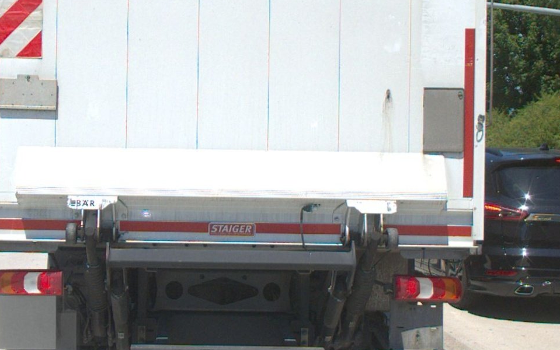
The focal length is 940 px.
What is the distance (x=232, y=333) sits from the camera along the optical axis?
5.23 meters

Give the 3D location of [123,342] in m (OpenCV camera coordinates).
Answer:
(-0.83, 0.85, 4.99)

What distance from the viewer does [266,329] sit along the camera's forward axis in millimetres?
5263

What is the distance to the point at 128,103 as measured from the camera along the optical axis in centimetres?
477

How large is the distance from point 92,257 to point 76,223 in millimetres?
2279

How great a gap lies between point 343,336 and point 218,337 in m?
0.69

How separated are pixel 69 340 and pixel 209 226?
3.02ft

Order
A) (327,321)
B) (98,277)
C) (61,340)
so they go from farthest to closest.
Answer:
1. (98,277)
2. (327,321)
3. (61,340)

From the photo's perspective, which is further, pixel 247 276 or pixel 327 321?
pixel 247 276

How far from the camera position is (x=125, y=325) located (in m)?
4.83

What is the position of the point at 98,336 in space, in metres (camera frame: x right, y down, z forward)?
(-0.98, 0.84, 5.07)

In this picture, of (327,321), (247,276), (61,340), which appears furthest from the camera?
(247,276)

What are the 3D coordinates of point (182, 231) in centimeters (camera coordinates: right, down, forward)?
(-48, 27, 465)

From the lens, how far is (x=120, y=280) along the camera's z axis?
680 centimetres

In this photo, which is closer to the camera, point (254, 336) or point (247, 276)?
point (254, 336)

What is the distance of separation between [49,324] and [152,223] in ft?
2.73

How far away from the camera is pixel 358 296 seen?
5.92 meters

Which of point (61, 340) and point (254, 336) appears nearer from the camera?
point (61, 340)

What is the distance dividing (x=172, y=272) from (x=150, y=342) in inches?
15.5

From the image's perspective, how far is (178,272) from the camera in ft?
16.6

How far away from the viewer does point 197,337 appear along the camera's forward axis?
17.1 feet

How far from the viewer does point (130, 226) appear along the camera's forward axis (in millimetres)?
4559

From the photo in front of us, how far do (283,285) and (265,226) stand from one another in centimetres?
168
